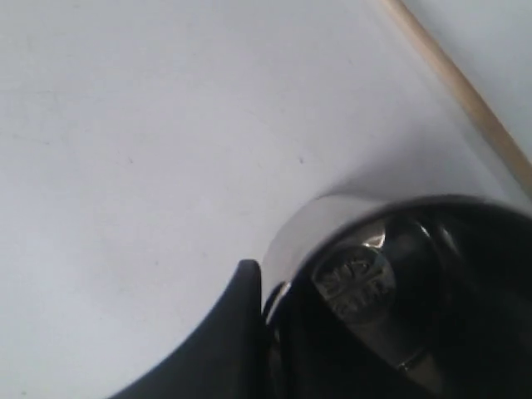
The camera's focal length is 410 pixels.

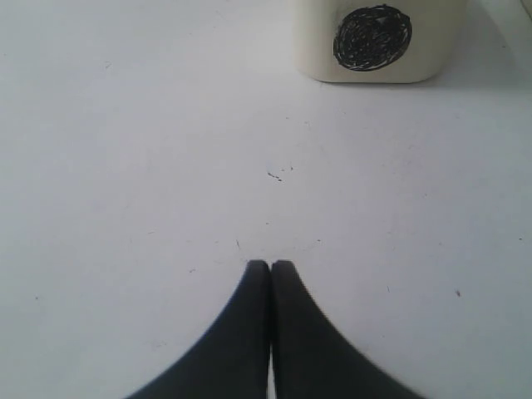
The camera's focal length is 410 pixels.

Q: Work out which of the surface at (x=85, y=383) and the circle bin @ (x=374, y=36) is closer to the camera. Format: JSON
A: {"value": "surface at (x=85, y=383)"}
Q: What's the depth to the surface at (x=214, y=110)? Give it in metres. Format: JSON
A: {"value_m": 0.383}
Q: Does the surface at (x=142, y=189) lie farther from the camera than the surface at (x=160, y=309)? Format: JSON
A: {"value": true}
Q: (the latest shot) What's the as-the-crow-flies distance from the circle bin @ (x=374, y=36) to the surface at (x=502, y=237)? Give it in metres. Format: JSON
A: {"value_m": 0.194}
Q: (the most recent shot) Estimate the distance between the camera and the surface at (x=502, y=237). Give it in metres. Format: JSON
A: {"value_m": 0.277}
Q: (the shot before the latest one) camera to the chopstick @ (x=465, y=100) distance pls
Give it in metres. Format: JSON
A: {"value_m": 0.180}
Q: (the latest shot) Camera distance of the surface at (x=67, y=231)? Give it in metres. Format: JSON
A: {"value_m": 0.287}
